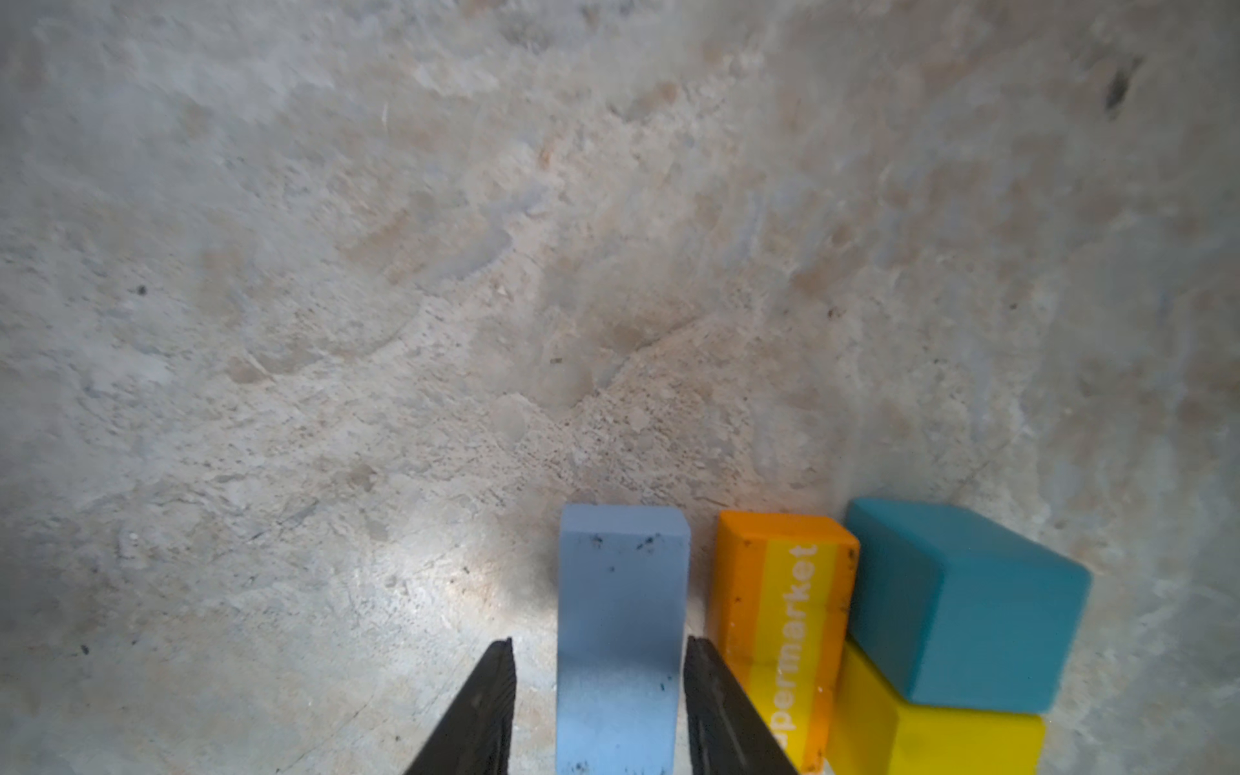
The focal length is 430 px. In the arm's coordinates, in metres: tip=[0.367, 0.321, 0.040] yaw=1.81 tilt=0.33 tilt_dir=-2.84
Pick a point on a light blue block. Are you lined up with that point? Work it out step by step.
Light blue block: pixel (622, 544)
Going straight down, the gripper lands at: (592, 667)
Offset right in the picture ≈ 0.005 m
Offset up in the picture ≈ 0.026 m
Picture right, in the arm's axes = (cos(yaw), sin(yaw)) = (cos(1.81), sin(1.81)) = (-0.237, 0.972)
Picture up, in the arm's axes = (-sin(yaw), cos(yaw)) = (-0.972, -0.237)
Move = offset right × picture right + offset up × picture up = 0.005 × (-0.237, 0.972) + 0.026 × (-0.972, -0.237) = (-0.026, -0.001) m
Target = tip + move = (0.367, 0.321) + (-0.026, -0.001) = (0.341, 0.320) m
Length of the move = √((-0.026)² + (-0.001)²) = 0.026 m
Lined up (within 0.02 m)? 0.026 ≥ 0.02, so no
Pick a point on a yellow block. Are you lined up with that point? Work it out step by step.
Yellow block: pixel (888, 735)
Going straight down, the gripper lands at: (592, 667)
Offset right in the picture ≈ 0.059 m
Offset up in the picture ≈ -0.007 m
Picture right, in the arm's axes = (cos(yaw), sin(yaw)) = (cos(1.81), sin(1.81)) = (-0.237, 0.972)
Picture up, in the arm's axes = (-sin(yaw), cos(yaw)) = (-0.972, -0.237)
Move = offset right × picture right + offset up × picture up = 0.059 × (-0.237, 0.972) + (-0.007) × (-0.972, -0.237) = (-0.007, 0.059) m
Target = tip + move = (0.367, 0.321) + (-0.007, 0.059) = (0.360, 0.380) m
Length of the move = √((-0.007)² + 0.059²) = 0.059 m
Lined up (within 0.02 m)? 0.059 ≥ 0.02, so no
